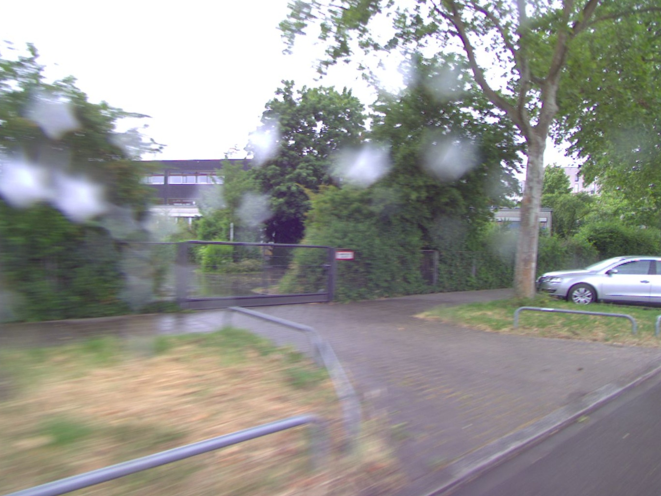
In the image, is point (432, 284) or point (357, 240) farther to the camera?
point (432, 284)

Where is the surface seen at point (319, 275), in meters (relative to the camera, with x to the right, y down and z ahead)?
(-0.31, 0.71, 12.78)

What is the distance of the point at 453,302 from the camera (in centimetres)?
1204

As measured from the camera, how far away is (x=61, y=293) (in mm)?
7470

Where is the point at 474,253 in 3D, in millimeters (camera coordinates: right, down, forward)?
(4797, 191, 16481)

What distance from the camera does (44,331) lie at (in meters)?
7.19

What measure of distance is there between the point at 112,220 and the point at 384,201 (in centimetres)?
743

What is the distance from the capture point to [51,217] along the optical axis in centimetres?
739

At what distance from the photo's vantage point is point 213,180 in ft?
83.5

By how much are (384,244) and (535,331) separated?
517 cm

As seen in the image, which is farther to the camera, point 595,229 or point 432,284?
point 595,229

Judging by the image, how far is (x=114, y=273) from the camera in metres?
8.14

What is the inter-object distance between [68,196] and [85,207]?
31 cm

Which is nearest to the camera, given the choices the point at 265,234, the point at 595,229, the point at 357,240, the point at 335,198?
the point at 357,240

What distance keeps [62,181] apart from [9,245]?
140 cm

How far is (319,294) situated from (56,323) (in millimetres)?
5977

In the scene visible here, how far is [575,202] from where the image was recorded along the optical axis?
117 ft

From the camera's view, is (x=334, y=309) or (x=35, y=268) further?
(x=334, y=309)

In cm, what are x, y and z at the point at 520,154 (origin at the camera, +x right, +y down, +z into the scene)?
(566, -269, 1486)

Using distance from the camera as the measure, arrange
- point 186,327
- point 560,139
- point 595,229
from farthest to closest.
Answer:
point 595,229 > point 560,139 > point 186,327

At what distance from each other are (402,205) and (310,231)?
2798mm

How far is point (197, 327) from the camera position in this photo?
24.5 feet

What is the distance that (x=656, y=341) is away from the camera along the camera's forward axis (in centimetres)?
839
